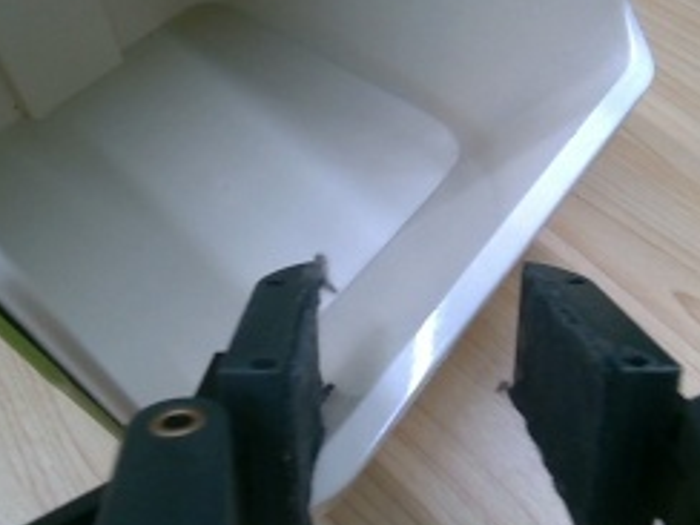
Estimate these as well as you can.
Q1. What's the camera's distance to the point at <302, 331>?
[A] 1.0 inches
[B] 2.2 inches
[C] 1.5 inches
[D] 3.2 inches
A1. D

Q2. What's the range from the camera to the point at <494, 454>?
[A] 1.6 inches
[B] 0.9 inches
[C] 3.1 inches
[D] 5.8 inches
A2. D

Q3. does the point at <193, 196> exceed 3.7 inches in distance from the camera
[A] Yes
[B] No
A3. A

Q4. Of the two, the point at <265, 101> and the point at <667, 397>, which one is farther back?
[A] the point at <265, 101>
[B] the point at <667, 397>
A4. A

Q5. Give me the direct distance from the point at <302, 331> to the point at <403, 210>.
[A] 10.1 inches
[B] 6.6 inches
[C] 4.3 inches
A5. C

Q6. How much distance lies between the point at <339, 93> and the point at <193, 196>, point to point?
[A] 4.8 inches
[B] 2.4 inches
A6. B

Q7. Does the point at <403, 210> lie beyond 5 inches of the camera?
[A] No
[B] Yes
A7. B

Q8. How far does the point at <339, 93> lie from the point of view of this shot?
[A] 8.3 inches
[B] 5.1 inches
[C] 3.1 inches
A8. A

